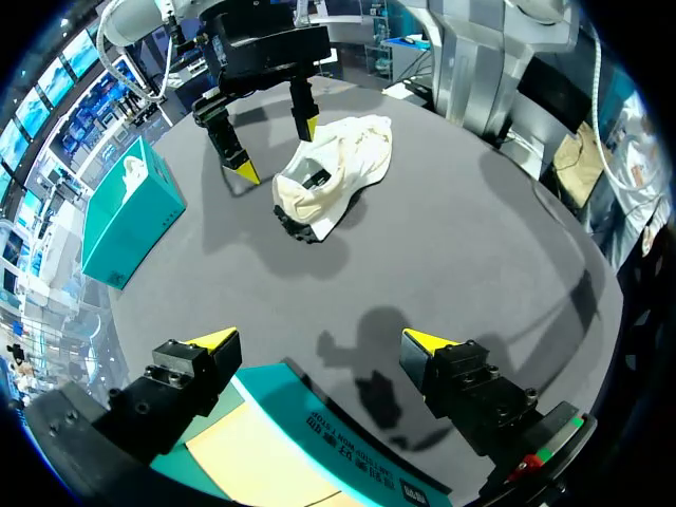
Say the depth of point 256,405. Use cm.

14.4

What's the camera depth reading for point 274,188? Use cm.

29.7

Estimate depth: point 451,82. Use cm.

51.8

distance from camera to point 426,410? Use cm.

22.9

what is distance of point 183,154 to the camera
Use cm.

54.9

